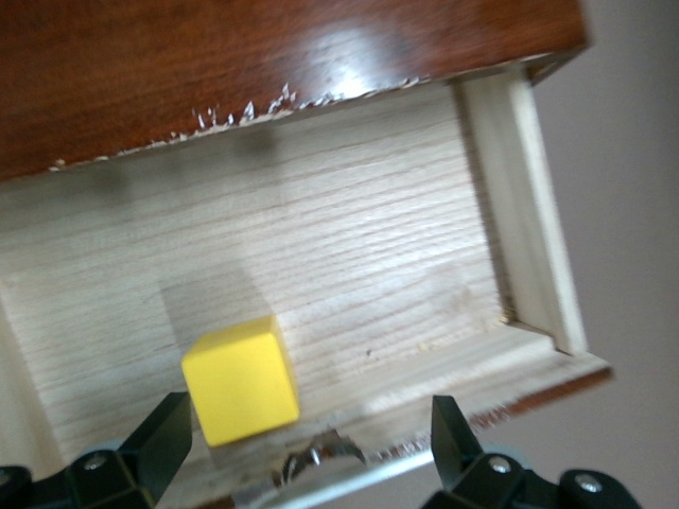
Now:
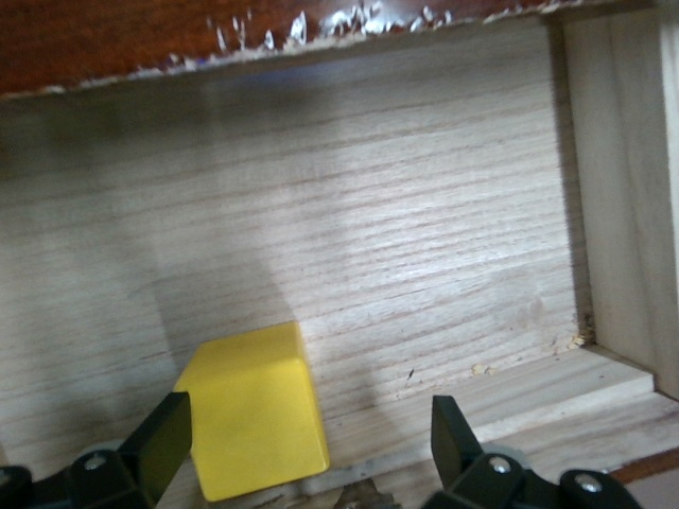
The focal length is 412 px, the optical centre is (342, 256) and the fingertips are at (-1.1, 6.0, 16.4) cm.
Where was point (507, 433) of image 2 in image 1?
[440, 388]
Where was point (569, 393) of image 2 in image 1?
[487, 356]
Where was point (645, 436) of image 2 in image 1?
[538, 379]
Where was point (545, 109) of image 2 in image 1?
[455, 140]
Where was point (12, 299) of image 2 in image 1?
[56, 308]
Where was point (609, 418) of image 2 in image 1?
[517, 370]
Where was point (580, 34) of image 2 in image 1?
[471, 86]
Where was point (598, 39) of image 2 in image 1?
[481, 89]
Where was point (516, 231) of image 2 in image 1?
[441, 234]
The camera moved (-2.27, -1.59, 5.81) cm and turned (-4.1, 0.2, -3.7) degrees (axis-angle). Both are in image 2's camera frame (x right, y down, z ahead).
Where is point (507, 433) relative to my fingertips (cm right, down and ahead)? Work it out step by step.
In image 1: (440, 388)
Lens distortion: small
With the camera's turn undone = (440, 388) rotated by (4.1, -0.2, 3.7) degrees = (429, 362)
Parallax in x = 429 - 507 = -78 px
Pixels from centre = 429 - 342 = 87 px
Depth = (focal length × move right - pixels from centre × move ahead) / parallax = (412 × (-2.27) - 87 × 5.81) / (-78) = (-935.24 - 505.47) / (-78) = -1440.71 / (-78) = 18.5 cm
Right of the camera = (x - centre x) × depth / focal length = (507 - 342) × 18.5 / 412 = 7.4 cm
Down from the camera = (y - centre y) × depth / focal length = (433 - 256) × 18.5 / 412 = 7.9 cm
From the fingertips = (right, down, depth) - fingertips = (7.4, 7.9, 18.5) - (-1.1, 6.0, 16.4) = (8.5, 1.9, 2.1) cm
Between the fingers? no
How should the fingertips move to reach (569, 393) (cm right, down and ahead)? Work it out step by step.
In image 1: (487, 356)
Lens distortion: small
With the camera's turn undone = (487, 356) rotated by (4.1, -0.2, 3.7) degrees = (477, 334)
Parallax in x = 477 - 569 = -92 px
Pixels from centre = 477 - 342 = 135 px
Depth = (focal length × move right - pixels from centre × move ahead) / parallax = (412 × (-2.27) - 135 × 5.81) / (-92) = (-935.24 - 784.35) / (-92) = -1719.59 / (-92) = 18.7 cm
Right of the camera = (x - centre x) × depth / focal length = (569 - 342) × 18.7 / 412 = 10.3 cm
Down from the camera = (y - centre y) × depth / focal length = (393 - 256) × 18.7 / 412 = 6.2 cm
From the fingertips = (right, down, depth) - fingertips = (10.3, 6.2, 18.7) - (-1.1, 6.0, 16.4) = (11.4, 0.2, 2.3) cm
Between the fingers? no
